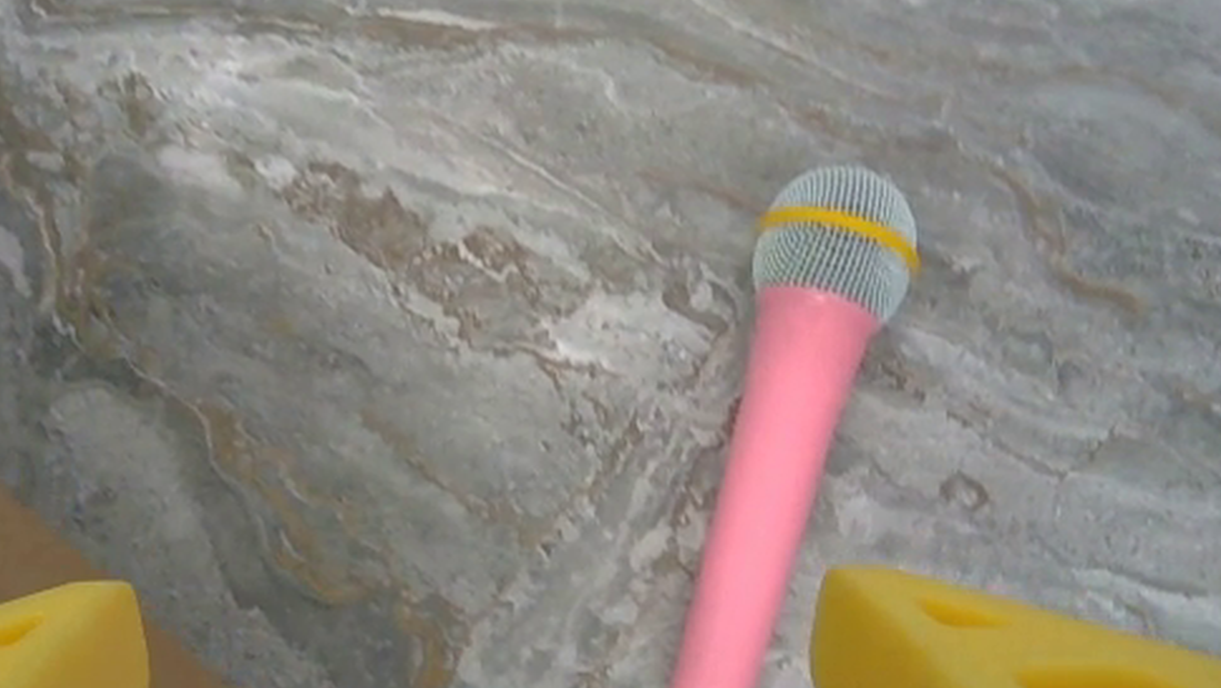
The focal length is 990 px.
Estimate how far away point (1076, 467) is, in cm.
31.8
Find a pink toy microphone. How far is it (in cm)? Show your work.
Position in the image: (834, 248)
Endpoints: (675, 672), (866, 173)
Size in pixels = √((866 − 675)² + (672 − 173)²) = 534 px
Real size ≈ 16.5 cm
Distance = focal length × real size / size in pixels = 990 × 16.5 / 534 = 30.6 cm
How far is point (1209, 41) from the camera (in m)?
0.385
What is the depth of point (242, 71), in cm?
40.4
